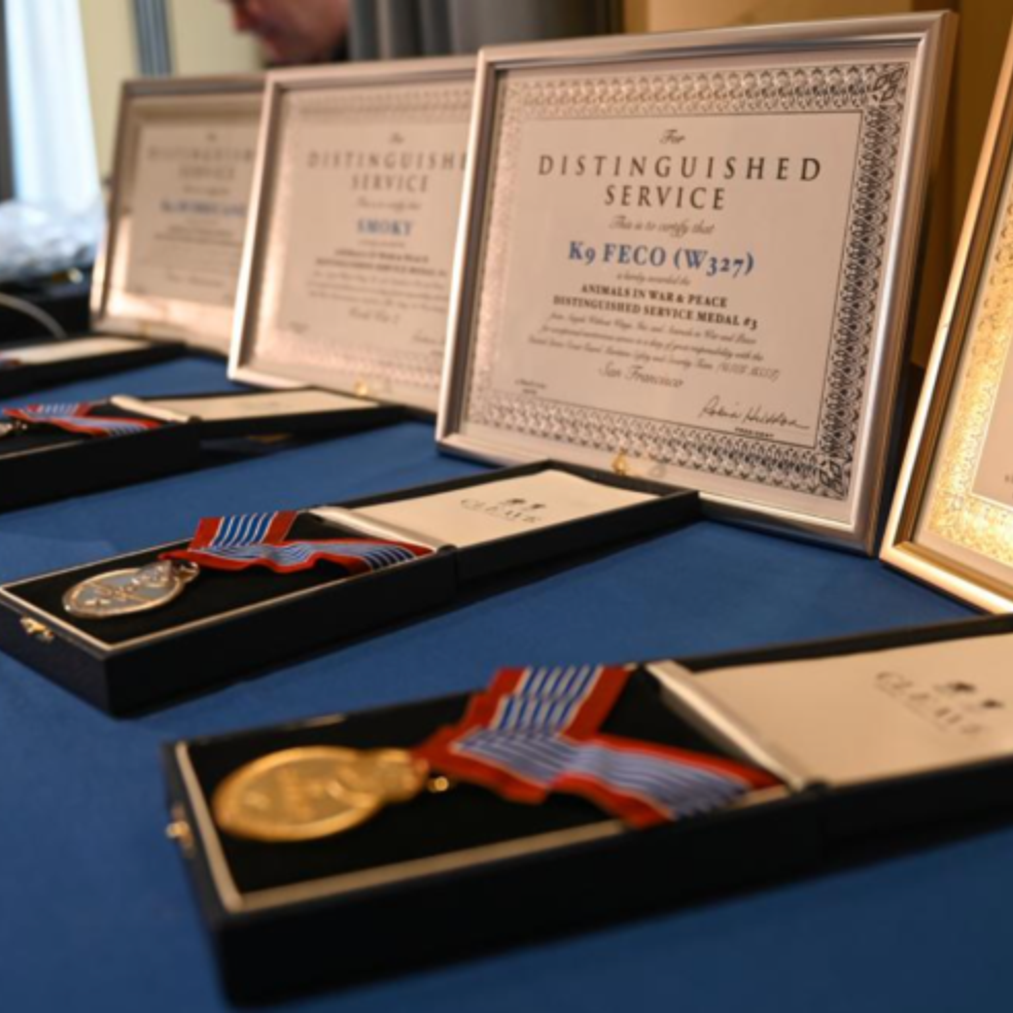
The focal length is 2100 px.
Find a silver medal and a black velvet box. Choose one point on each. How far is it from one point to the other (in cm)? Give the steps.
Silver medal: at (128, 589), depth: about 57.6 cm
Black velvet box: at (585, 853), depth: about 42.9 cm
Offset in the image plane: about 13.2 cm
Depth offset = 57.6 - 42.9 = 14.7 cm
Distance = sqrt(offset in the image plane^2 + depth offset^2) = sqrt(13.2^2 + 14.7^2) = 19.8 cm
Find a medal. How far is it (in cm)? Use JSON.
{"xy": [488, 756], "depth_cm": 45.7}
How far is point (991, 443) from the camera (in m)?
0.592
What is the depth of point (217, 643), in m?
0.552
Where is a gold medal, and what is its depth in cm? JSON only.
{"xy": [316, 791], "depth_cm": 44.8}
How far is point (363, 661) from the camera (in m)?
0.571
